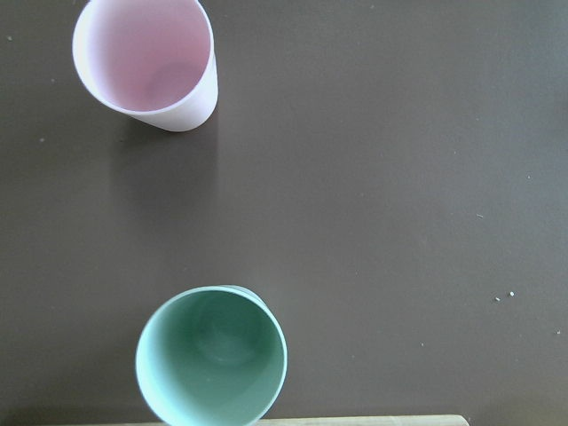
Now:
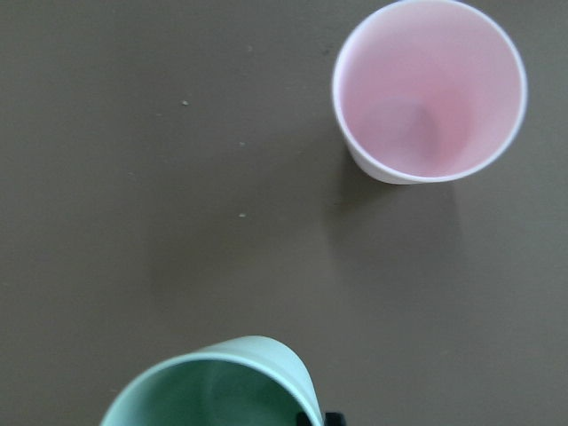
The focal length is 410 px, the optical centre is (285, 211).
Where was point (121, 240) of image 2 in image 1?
out of view
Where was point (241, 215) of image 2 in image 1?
[41, 140]
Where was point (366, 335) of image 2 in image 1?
[129, 249]
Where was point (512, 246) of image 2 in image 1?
[253, 192]
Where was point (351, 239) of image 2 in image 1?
[129, 171]
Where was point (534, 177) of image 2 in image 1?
[279, 142]
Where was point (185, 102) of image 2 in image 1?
[9, 37]
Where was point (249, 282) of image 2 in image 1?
[39, 196]
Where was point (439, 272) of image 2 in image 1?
[195, 206]
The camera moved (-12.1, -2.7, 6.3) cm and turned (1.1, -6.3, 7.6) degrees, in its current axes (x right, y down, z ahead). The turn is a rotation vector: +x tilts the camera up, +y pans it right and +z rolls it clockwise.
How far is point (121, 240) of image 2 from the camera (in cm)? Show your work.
In image 1: out of view, so can't triangulate
Estimated depth ≈ 26.2 cm
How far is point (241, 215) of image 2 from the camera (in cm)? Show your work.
In image 1: (41, 140)
Lens distortion: small
Without the rotation = (41, 140) rotated by (-1.1, 6.3, -7.6) degrees = (93, 180)
Parallax in x = 93 − 241 = -148 px
Pixels from centre = 93 − 285 = -192 px
Depth = (focal length × move right − pixels from centre × move ahead) ÷ parallax = (410 × (-12.1) − (-192) × 6.3) ÷ (-148) = (-4961 − (-1209.6)) ÷ (-148) = -3751.4 ÷ (-148) = 25.3 cm
